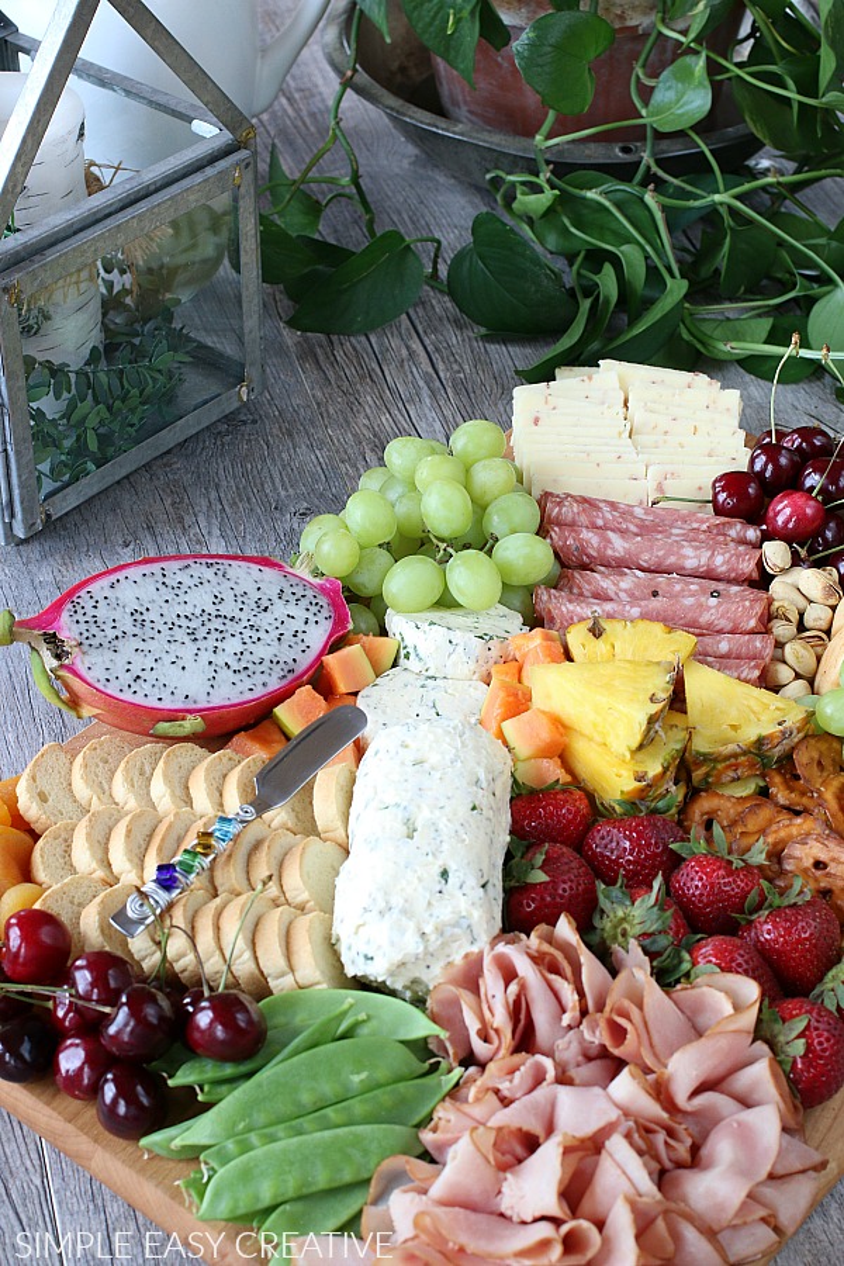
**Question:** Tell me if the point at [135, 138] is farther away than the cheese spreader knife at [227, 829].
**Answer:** yes

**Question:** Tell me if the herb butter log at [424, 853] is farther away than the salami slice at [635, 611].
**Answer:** no

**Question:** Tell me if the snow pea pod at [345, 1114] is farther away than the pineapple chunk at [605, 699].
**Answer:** no

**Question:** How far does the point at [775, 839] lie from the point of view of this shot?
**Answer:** It's 83.6 cm away.

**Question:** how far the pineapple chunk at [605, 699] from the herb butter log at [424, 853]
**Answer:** I'd say 11.0 cm.

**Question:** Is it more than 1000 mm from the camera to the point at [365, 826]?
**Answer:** no

